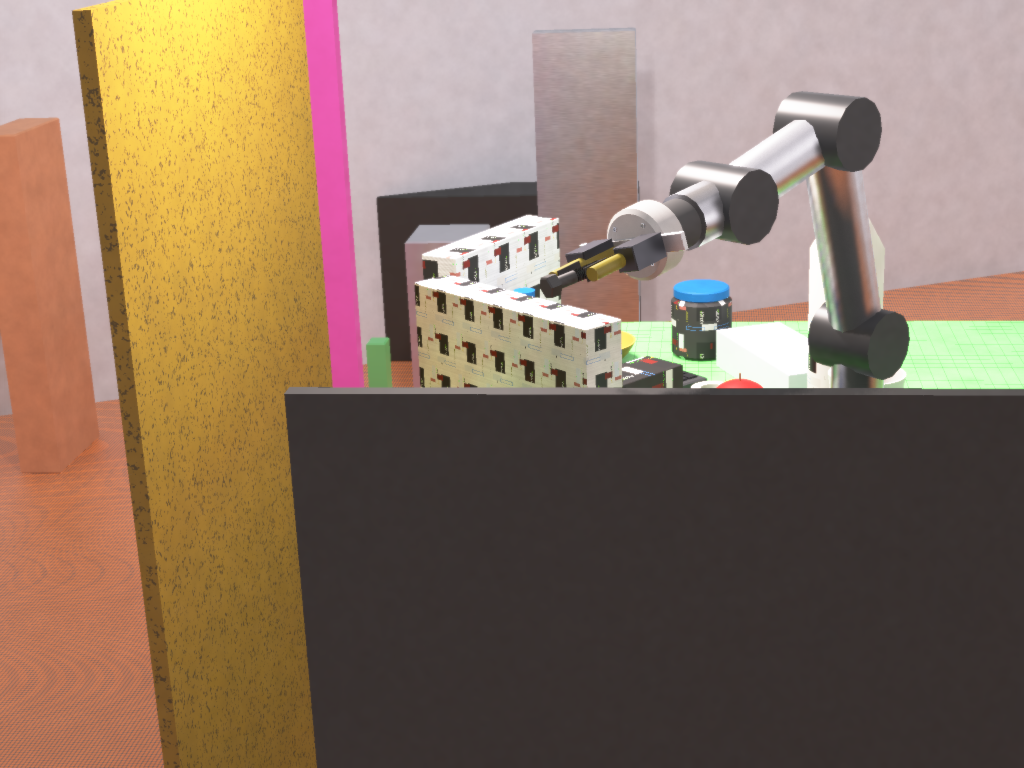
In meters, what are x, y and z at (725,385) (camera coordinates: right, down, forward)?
(0.262, 0.002, 1.942)

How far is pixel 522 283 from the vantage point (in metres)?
2.251

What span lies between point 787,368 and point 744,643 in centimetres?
60.1

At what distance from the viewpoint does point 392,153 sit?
5.019 m

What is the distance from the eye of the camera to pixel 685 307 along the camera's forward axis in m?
2.246

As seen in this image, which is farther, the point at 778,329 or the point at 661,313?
the point at 661,313

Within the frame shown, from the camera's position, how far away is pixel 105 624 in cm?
344.0

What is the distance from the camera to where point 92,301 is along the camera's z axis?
4.825m

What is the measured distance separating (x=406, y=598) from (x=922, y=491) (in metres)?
0.505

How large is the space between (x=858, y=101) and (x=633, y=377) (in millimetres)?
530

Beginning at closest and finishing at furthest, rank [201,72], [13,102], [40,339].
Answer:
1. [201,72]
2. [40,339]
3. [13,102]

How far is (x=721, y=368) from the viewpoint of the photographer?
7.311ft

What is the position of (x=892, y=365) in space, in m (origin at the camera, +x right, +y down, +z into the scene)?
(0.407, -0.020, 1.692)

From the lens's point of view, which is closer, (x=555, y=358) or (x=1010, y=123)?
(x=555, y=358)

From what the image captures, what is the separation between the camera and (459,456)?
4.934 feet

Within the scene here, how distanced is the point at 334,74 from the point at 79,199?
5.173ft

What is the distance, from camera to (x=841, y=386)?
1706mm

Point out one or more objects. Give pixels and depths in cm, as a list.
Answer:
- bolt [558,282]: 138.4 cm
